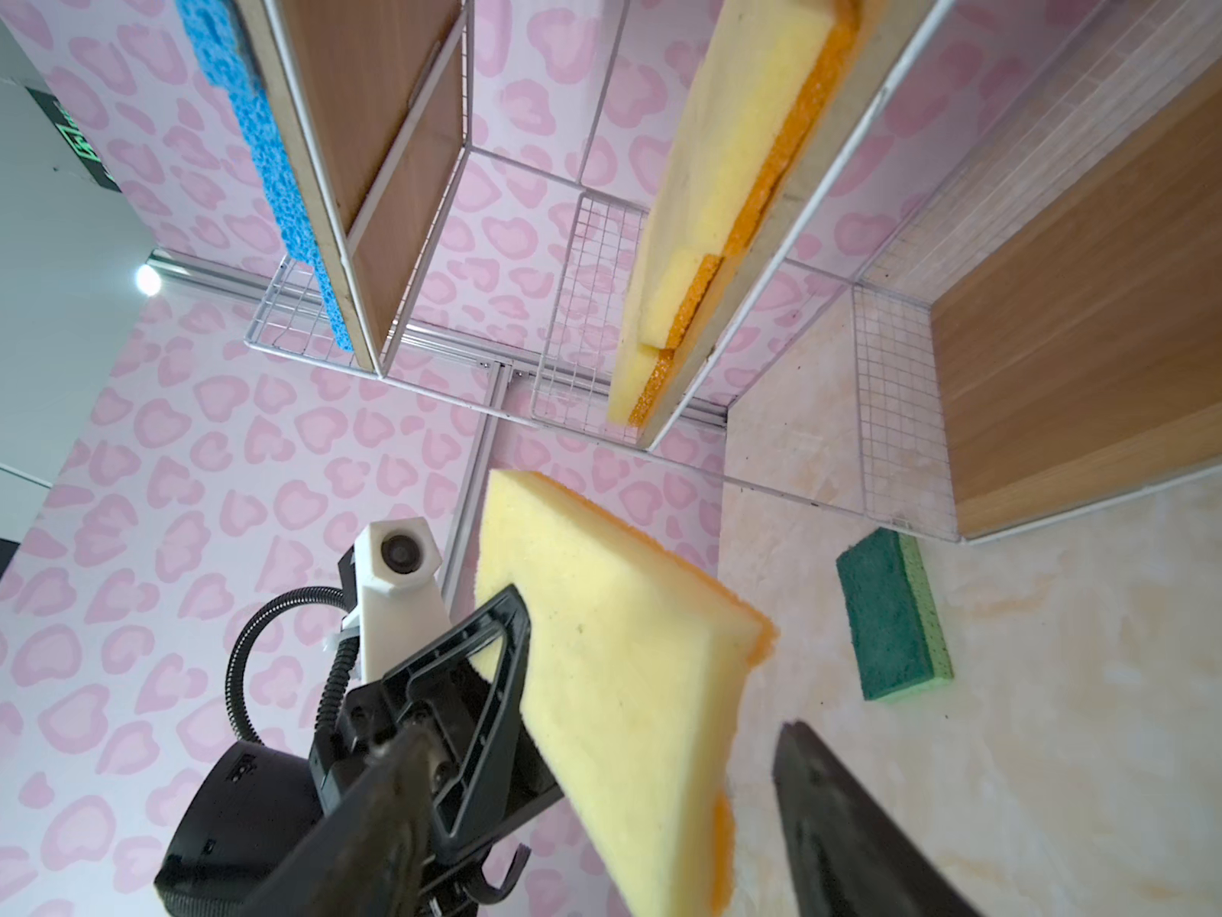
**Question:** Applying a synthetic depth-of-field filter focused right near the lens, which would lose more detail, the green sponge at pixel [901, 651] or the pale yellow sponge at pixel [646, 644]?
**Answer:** The green sponge

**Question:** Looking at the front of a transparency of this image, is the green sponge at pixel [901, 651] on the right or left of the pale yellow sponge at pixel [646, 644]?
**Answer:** Right

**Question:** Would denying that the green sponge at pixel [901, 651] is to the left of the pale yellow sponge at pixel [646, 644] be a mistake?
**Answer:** No

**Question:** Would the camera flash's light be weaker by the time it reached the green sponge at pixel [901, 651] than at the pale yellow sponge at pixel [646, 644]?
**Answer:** Yes

